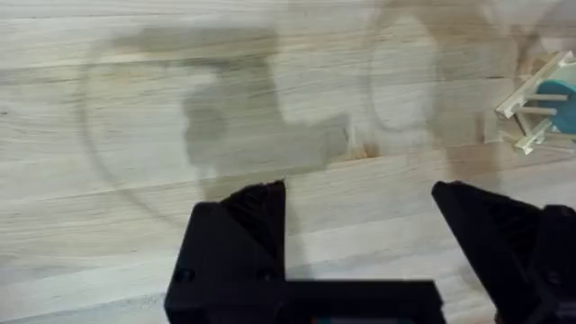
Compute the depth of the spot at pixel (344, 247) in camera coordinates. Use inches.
18

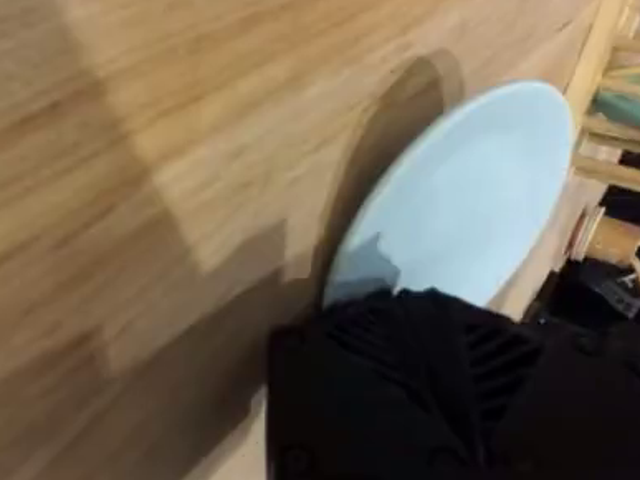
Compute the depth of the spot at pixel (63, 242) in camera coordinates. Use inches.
4

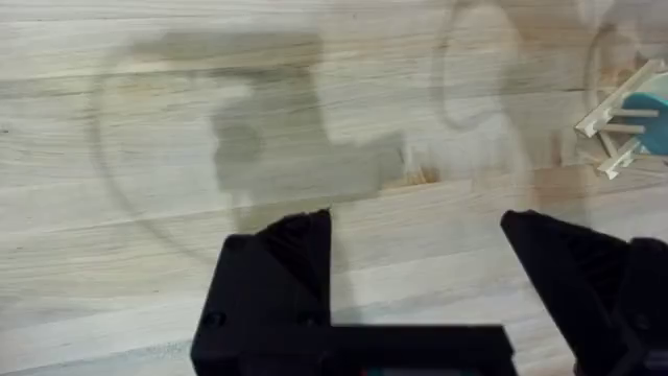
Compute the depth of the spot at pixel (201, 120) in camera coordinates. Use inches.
14

